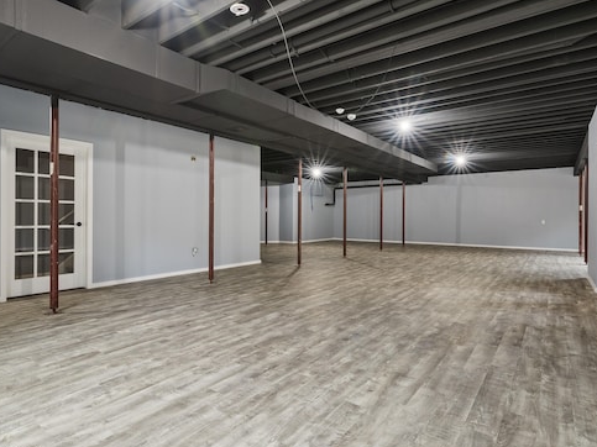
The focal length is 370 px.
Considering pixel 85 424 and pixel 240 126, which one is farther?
pixel 240 126

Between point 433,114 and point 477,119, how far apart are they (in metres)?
0.95

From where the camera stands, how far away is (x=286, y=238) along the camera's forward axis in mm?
14240

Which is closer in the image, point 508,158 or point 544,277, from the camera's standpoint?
point 544,277

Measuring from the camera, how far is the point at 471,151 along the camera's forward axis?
9.57m

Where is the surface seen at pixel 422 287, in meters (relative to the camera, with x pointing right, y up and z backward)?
(1.90, -0.98, -5.65)

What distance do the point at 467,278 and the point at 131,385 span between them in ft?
18.9

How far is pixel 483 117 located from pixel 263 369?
5921 mm

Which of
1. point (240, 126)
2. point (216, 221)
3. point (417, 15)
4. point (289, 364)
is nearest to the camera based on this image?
point (289, 364)

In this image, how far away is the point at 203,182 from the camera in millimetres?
6630

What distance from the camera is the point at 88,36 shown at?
3.16m

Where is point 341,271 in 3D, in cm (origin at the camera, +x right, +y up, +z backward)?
(85, -94, -725)

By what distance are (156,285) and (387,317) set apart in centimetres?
342

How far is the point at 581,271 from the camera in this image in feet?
24.2

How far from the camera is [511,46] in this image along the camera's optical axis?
3.74 metres

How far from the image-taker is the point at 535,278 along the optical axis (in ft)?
21.3

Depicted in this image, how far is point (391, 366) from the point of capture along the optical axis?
8.84 ft

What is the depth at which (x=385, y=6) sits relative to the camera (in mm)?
3071

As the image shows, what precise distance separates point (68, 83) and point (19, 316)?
2.52 meters

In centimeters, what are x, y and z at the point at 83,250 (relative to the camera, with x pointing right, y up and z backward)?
(-305, -37, -520)

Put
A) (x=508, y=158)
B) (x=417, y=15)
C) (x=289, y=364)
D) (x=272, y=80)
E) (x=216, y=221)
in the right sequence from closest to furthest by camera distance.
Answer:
1. (x=289, y=364)
2. (x=417, y=15)
3. (x=272, y=80)
4. (x=216, y=221)
5. (x=508, y=158)

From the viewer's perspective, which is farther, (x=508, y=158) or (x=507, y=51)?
(x=508, y=158)

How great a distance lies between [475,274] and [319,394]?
18.3 feet
